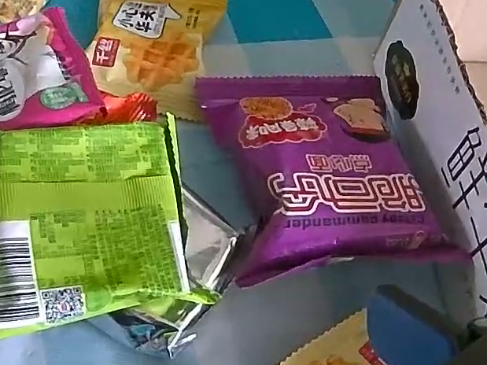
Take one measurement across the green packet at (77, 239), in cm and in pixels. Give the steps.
True size ≈ 6.1 cm
Edges: (58, 126), (91, 317)
Size in pixels = √((91 − 58)² + (317 − 126)²) = 194 px
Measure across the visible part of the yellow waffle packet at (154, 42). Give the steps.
True size ≈ 5.2 cm
Edges: (97, 29), (202, 54)
Size in pixels = √((202 − 97)² + (54 − 29)²) = 108 px
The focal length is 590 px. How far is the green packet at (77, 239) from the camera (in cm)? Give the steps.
Distance from the camera = focal length × true size ÷ size in pixels = 590 × 6.1 ÷ 194 = 18.6 cm
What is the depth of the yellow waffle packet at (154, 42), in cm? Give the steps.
Distance from the camera = focal length × true size ÷ size in pixels = 590 × 5.2 ÷ 108 = 28.4 cm
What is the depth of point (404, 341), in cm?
10.1
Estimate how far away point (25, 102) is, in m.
0.20
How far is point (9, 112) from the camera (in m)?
0.19
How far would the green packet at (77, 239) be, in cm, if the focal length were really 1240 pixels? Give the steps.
Distance from the camera = focal length × true size ÷ size in pixels = 1240 × 6.1 ÷ 194 = 39.0 cm
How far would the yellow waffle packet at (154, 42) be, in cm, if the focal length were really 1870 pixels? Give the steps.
Distance from the camera = focal length × true size ÷ size in pixels = 1870 × 5.2 ÷ 108 = 90.0 cm
